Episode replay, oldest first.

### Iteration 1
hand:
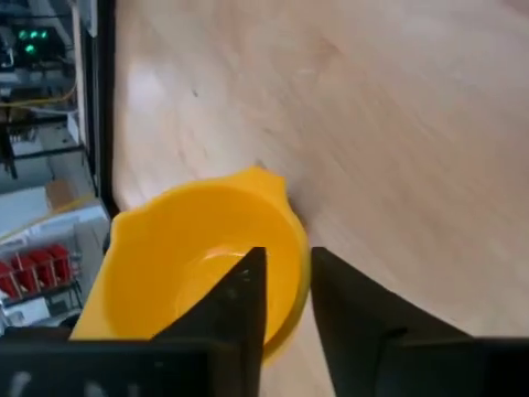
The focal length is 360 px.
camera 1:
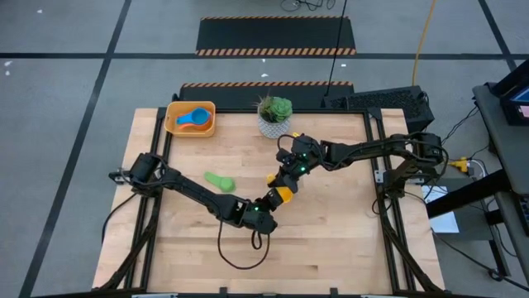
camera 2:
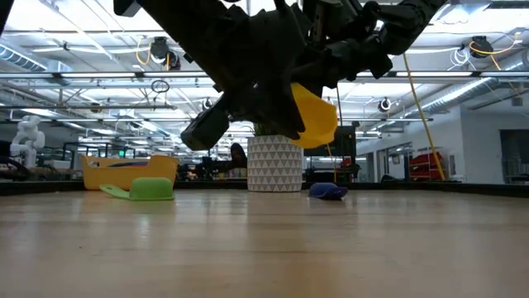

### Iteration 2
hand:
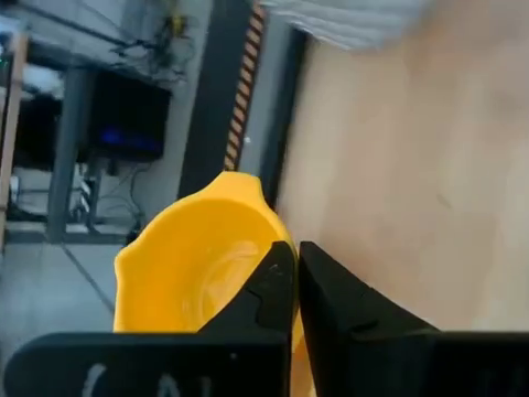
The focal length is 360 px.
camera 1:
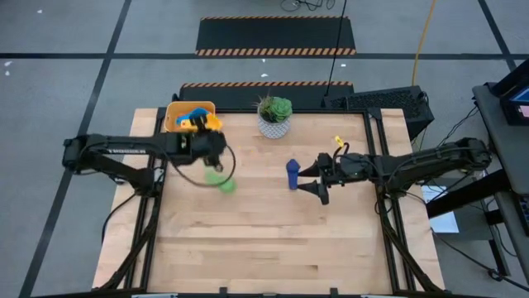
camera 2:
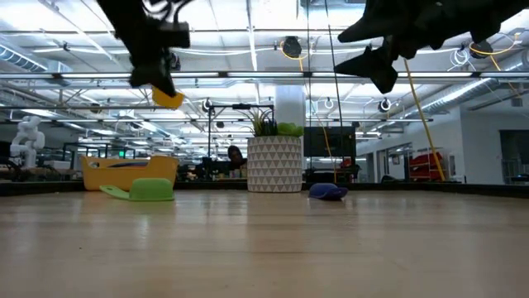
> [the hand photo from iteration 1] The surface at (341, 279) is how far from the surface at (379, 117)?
Approximately 100 millimeters
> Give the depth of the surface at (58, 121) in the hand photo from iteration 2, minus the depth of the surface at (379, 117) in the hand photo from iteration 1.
1943 millimeters
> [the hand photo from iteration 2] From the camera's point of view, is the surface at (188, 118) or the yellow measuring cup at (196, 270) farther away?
The surface at (188, 118)
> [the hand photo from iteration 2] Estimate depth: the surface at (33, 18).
Approximately 2398 millimeters
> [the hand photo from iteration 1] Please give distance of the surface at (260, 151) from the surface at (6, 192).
Approximately 5854 millimeters
